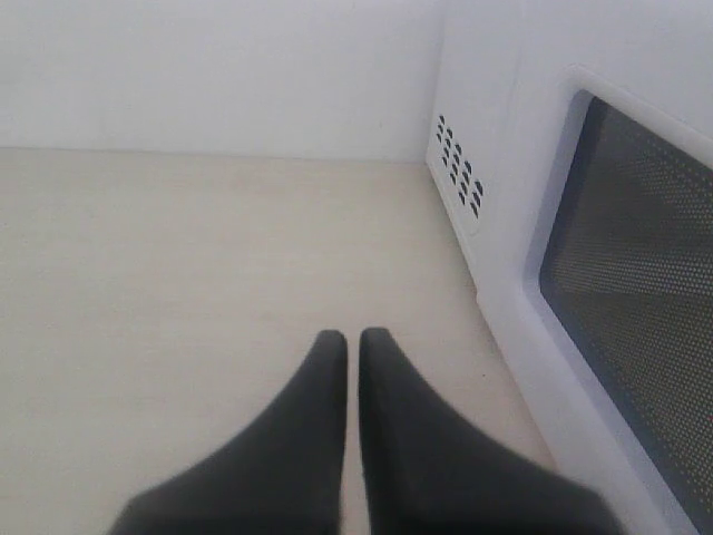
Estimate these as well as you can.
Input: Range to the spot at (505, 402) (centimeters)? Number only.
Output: 35.7
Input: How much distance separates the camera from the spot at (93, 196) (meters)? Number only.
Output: 0.542
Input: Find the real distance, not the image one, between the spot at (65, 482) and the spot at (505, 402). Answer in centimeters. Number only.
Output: 25.8
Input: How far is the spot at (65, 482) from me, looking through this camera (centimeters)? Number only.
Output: 28.7
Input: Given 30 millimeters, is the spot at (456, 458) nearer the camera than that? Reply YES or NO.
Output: NO.
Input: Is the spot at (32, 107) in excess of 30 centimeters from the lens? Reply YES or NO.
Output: YES.
